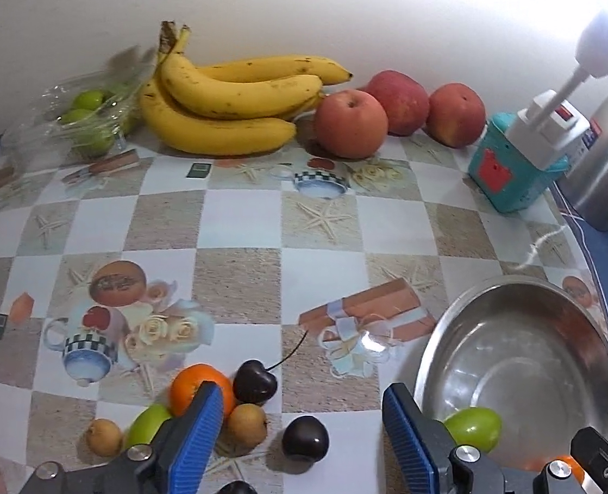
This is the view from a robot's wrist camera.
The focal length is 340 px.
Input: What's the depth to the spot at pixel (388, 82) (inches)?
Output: 13.2
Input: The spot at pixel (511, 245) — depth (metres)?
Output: 0.295
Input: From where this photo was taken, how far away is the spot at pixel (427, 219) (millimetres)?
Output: 296
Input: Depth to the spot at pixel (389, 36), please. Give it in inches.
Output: 13.7
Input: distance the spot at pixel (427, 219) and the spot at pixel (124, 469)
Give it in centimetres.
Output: 29.6
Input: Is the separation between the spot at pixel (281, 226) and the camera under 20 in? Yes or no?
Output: yes
